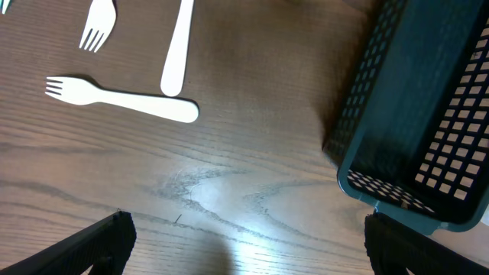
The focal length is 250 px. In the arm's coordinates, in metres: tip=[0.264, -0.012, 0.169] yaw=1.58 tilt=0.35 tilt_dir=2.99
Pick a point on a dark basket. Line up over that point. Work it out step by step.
Dark basket: at (406, 144)
Spot straight below the gripper: (235, 150)
Gap right in the image ≈ 0.194 m
Gap up in the image ≈ 0.006 m
Image right, in the arm's axes = (cos(yaw), sin(yaw)) = (cos(1.58), sin(1.58)) = (-0.009, 1.000)
Image up, in the arm's axes = (-sin(yaw), cos(yaw)) = (-1.000, -0.009)
Move = gap right · image right + gap up · image up = 0.194 · (-0.009, 1.000) + 0.006 · (-1.000, -0.009) = (-0.008, 0.194) m
Goal = tip + move = (0.264, -0.012) + (-0.008, 0.194) = (0.256, 0.182) m
Length of the move = √((-0.008)² + 0.194²) = 0.194 m
Lined up already (within 0.02 m)? 0.194 ≥ 0.02, so no
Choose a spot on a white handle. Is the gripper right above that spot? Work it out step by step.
White handle: at (179, 110)
Spot straight below the gripper: (235, 150)
Gap right in the image ≈ -0.061 m
Gap up in the image ≈ 0.044 m
Image right, in the arm's axes = (cos(yaw), sin(yaw)) = (cos(1.58), sin(1.58)) = (-0.009, 1.000)
Image up, in the arm's axes = (-sin(yaw), cos(yaw)) = (-1.000, -0.009)
Move = gap right · image right + gap up · image up = -0.061 · (-0.009, 1.000) + 0.044 · (-1.000, -0.009) = (-0.043, -0.061) m
Goal = tip + move = (0.264, -0.012) + (-0.043, -0.061) = (0.221, -0.073) m
Length of the move = √((-0.043)² + (-0.061)²) = 0.075 m
Lined up (within 0.02 m)? 0.075 ≥ 0.02, so no
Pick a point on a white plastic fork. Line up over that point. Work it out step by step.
White plastic fork: at (72, 90)
Spot straight below the gripper: (235, 150)
Gap right in the image ≈ -0.171 m
Gap up in the image ≈ 0.064 m
Image right, in the arm's axes = (cos(yaw), sin(yaw)) = (cos(1.58), sin(1.58)) = (-0.009, 1.000)
Image up, in the arm's axes = (-sin(yaw), cos(yaw)) = (-1.000, -0.009)
Move = gap right · image right + gap up · image up = -0.171 · (-0.009, 1.000) + 0.064 · (-1.000, -0.009) = (-0.062, -0.172) m
Goal = tip + move = (0.264, -0.012) + (-0.062, -0.172) = (0.202, -0.184) m
Length of the move = √((-0.062)² + (-0.172)²) = 0.183 m
Lined up already (within 0.02 m)? 0.183 ≥ 0.02, so no
